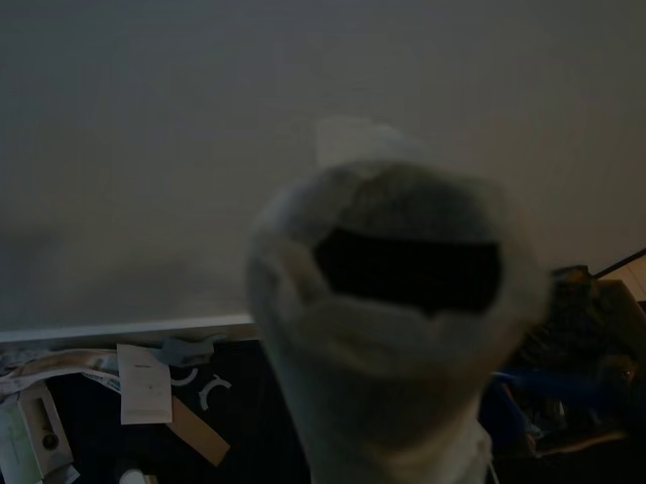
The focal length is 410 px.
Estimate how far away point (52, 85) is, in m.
0.325
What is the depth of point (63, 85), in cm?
32.6
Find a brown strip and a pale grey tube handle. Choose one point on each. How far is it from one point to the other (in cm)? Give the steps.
Brown strip: at (197, 435), depth ~ 74.4 cm
Pale grey tube handle: at (393, 314), depth ~ 11.0 cm
Difference in the image plane ~ 42.3 cm
Depth difference = 74.4 - 11.0 = 63.4 cm
Total distance = sqrt(difference in the image plane**2 + depth difference**2) = sqrt(42.3**2 + 63.4**2) = 76.2 cm
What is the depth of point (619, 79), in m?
0.429
